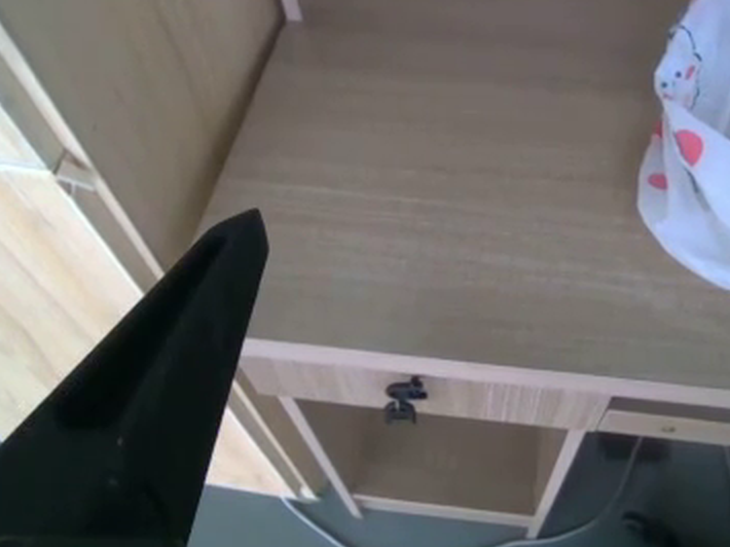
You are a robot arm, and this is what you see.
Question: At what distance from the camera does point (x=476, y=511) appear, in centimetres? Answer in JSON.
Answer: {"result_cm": 98.0}

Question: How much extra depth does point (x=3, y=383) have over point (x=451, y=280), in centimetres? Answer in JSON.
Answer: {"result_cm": 35.2}

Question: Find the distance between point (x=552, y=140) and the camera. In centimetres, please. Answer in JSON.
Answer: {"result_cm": 54.4}

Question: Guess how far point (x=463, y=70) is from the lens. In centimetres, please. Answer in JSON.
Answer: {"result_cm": 59.8}

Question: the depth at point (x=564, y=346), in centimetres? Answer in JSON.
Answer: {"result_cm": 44.5}

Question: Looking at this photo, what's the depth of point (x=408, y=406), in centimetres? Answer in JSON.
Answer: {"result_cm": 51.3}

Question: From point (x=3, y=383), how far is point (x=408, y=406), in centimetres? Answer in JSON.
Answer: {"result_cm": 54.0}

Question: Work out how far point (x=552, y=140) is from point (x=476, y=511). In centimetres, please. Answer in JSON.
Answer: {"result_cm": 62.6}

